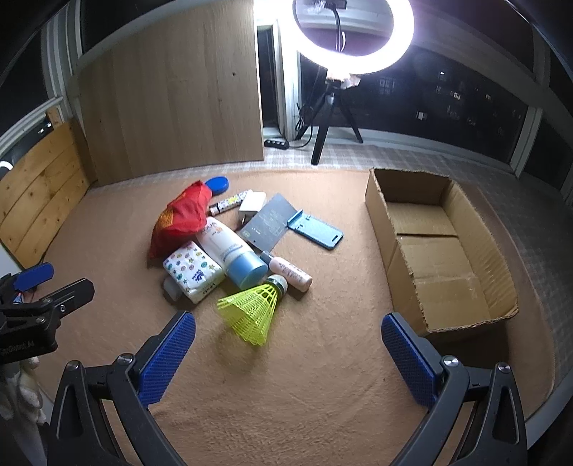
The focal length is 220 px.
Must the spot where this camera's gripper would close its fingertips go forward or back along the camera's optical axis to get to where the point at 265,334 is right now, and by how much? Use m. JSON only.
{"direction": "forward", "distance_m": 0.069}

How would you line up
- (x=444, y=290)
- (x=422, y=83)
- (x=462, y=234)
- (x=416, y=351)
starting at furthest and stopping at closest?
(x=422, y=83), (x=462, y=234), (x=444, y=290), (x=416, y=351)

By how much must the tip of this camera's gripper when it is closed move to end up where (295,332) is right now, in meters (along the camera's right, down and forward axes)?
(0.008, 0.054, 0.098)

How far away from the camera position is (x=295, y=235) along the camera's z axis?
0.314 metres

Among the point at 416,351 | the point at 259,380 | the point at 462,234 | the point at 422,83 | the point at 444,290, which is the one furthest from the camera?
the point at 422,83

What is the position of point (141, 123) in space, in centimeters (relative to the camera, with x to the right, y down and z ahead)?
(-36.1, -31.0, 39.3)

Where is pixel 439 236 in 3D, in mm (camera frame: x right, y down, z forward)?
(245, -20, 293)

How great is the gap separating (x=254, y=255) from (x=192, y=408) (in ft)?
0.635

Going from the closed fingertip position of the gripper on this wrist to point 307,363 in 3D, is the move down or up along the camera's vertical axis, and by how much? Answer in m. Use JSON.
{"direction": "down", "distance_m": 0.081}

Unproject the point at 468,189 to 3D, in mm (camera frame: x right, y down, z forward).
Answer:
(436, -142, 382)

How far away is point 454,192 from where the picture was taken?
0.970 ft

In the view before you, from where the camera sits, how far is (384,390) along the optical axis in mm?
176

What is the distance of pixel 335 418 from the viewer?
16.3 centimetres

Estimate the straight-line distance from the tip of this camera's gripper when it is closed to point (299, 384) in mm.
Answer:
116

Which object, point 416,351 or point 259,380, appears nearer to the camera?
point 416,351

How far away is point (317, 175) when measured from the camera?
41.0cm

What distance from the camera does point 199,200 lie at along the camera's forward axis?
304 millimetres

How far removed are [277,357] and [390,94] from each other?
644mm

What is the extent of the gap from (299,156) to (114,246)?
1.432 feet

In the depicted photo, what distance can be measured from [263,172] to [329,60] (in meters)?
0.277

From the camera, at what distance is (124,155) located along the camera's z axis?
1.459 feet

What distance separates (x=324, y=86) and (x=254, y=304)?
0.457 metres

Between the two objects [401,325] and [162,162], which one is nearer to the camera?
[401,325]

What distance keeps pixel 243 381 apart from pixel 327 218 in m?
0.254

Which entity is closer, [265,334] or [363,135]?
[265,334]

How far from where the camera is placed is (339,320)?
0.232m

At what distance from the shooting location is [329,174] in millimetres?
411
